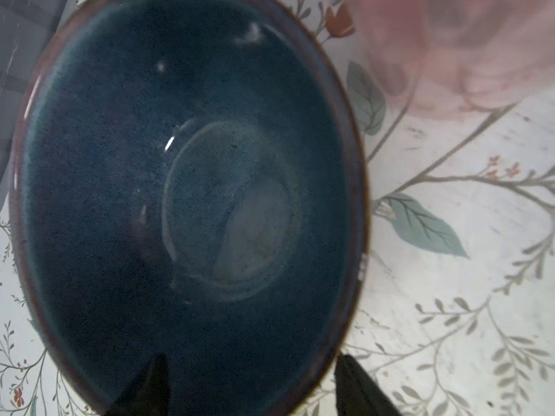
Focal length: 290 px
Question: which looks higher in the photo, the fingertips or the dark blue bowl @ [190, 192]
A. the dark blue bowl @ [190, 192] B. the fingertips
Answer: A. the dark blue bowl @ [190, 192]

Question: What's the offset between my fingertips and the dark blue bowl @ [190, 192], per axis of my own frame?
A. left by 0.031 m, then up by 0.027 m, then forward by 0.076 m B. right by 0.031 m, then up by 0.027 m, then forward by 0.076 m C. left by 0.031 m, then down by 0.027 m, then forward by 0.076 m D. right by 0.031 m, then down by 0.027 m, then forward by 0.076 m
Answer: A. left by 0.031 m, then up by 0.027 m, then forward by 0.076 m

